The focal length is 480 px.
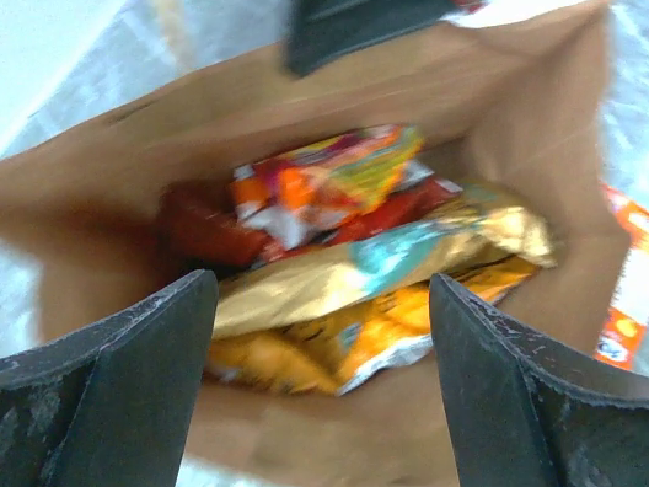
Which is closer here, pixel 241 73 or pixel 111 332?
pixel 111 332

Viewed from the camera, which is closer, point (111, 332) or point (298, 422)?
point (111, 332)

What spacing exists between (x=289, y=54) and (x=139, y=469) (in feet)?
0.551

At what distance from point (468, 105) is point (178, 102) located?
0.673 feet

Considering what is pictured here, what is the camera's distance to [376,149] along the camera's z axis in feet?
1.034

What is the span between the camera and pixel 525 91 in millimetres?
282

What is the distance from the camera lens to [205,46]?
1.767 ft

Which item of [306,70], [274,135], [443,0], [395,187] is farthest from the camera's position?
[395,187]

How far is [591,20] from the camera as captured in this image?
0.204 meters

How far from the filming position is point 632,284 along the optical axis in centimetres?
42.9

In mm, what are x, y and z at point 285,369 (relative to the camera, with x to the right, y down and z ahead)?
(-25, 81, 313)

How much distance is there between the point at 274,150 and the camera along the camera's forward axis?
320 millimetres

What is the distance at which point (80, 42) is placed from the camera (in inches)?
21.36

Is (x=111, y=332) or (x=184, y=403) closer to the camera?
(x=111, y=332)

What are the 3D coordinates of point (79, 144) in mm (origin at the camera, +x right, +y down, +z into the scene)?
(-112, -45, 221)

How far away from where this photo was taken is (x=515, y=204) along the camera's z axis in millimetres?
292

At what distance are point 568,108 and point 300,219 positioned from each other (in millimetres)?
166

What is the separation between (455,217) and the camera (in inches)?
11.19

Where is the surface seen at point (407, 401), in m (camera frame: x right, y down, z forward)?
(0.049, 0.093, 0.286)

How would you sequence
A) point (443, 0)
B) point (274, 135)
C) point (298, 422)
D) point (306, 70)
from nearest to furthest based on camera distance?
point (443, 0) → point (306, 70) → point (298, 422) → point (274, 135)

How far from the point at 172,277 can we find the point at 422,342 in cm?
17.9

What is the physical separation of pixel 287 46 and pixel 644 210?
1.354 ft

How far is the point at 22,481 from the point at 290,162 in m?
0.251
